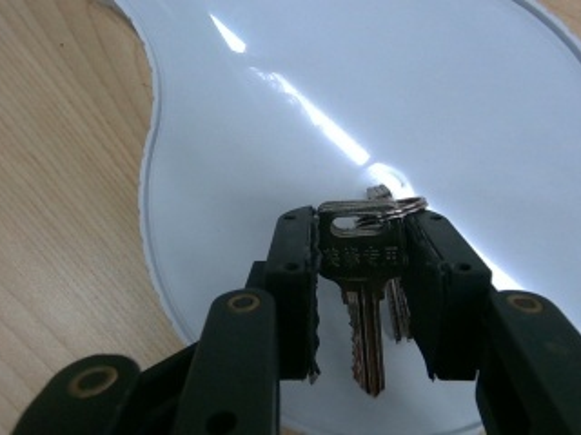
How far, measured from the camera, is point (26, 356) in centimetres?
16.3

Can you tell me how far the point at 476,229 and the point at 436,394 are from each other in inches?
2.25

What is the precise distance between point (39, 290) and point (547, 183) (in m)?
0.19

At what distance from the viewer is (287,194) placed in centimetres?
14.0

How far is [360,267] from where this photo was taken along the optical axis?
9.2 centimetres

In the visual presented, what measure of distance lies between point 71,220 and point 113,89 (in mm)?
54

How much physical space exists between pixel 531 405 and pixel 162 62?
0.15 metres

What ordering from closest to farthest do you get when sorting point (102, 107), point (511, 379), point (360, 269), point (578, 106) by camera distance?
point (511, 379)
point (360, 269)
point (578, 106)
point (102, 107)

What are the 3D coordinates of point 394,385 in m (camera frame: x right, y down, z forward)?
(0.035, 0.056, 0.130)

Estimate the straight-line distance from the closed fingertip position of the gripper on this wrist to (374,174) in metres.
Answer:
0.04

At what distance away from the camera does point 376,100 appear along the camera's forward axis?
0.448 ft

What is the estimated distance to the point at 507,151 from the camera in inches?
5.08

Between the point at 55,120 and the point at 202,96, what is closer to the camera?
the point at 202,96

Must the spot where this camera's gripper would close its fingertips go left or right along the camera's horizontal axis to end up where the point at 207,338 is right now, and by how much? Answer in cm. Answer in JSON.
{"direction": "left", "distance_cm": 3.2}

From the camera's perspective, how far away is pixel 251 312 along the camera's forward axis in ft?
0.23

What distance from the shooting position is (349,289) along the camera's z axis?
0.09 metres

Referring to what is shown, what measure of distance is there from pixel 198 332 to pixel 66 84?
11.2cm

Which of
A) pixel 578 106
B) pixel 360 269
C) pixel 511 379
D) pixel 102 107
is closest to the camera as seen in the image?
pixel 511 379

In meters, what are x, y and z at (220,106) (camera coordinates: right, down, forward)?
(-0.025, -0.040, 0.143)

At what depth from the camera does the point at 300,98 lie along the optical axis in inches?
5.53

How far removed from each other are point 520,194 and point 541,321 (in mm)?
80

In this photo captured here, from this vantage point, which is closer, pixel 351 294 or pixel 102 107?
pixel 351 294

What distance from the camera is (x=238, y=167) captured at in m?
0.14

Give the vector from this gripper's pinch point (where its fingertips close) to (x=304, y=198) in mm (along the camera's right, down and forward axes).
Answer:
(-14, -13, 28)

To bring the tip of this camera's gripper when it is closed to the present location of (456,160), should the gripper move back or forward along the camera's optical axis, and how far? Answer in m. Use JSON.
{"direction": "forward", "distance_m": 0.021}

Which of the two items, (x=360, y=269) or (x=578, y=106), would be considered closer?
(x=360, y=269)

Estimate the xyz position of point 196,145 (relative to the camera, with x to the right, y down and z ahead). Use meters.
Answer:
(-0.033, -0.026, 0.144)
